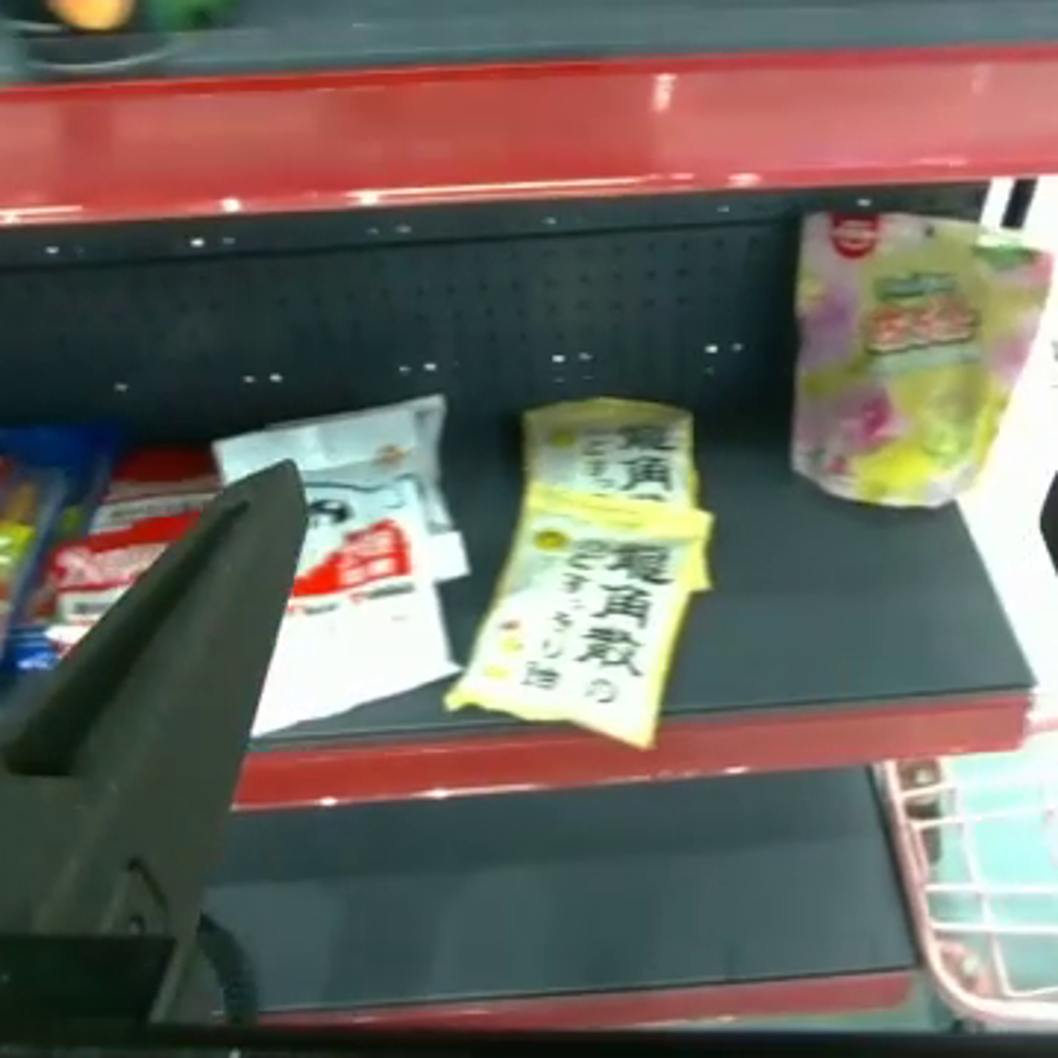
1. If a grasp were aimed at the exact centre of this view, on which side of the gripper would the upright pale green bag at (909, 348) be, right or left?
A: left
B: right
B
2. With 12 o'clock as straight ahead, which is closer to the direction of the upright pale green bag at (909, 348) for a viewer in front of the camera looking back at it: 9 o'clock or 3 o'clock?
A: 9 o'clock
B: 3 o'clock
A
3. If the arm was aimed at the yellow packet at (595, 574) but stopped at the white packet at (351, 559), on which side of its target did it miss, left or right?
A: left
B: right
A
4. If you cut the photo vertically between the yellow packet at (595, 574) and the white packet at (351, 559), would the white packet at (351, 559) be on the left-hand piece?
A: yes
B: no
A
